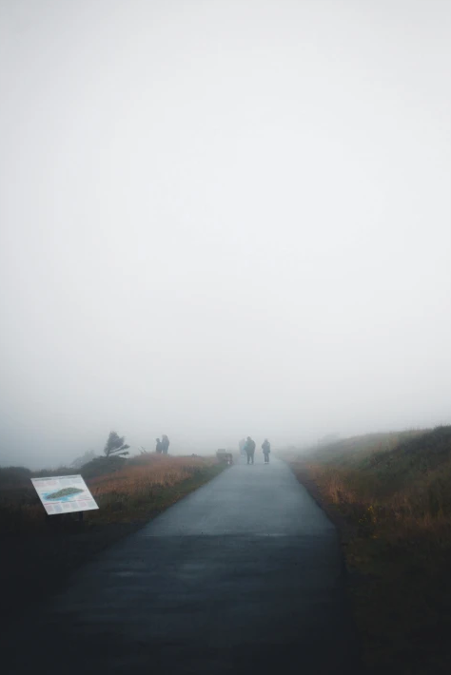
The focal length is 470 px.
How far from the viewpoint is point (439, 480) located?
616 inches

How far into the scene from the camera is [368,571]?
9862 mm

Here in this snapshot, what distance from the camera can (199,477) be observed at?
31.5m

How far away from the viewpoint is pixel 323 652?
21.0ft

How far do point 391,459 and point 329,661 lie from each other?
1999 cm

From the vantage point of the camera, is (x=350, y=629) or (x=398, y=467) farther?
(x=398, y=467)

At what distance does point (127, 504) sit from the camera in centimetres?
1952

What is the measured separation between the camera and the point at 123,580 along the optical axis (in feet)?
32.7

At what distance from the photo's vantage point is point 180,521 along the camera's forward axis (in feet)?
54.9

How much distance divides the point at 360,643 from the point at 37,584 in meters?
6.53

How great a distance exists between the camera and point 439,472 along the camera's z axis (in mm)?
17080

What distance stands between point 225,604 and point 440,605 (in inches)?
139

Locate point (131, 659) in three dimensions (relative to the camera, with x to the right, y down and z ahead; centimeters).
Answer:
(-123, 423, 628)

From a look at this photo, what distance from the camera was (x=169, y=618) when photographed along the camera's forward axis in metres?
7.75

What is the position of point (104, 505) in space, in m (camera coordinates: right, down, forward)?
(-4.82, 6.71, 18.95)

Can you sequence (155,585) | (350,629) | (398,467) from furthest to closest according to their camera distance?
(398,467) > (155,585) > (350,629)

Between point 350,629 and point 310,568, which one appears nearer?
point 350,629

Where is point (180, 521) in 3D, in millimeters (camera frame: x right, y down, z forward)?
(-1584, 6488, 16725)

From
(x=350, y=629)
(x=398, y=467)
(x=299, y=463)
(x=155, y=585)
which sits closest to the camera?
(x=350, y=629)

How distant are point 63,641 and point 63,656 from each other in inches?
20.7

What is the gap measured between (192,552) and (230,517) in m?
5.43

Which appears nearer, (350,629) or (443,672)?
(443,672)

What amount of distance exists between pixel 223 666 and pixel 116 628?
6.77ft
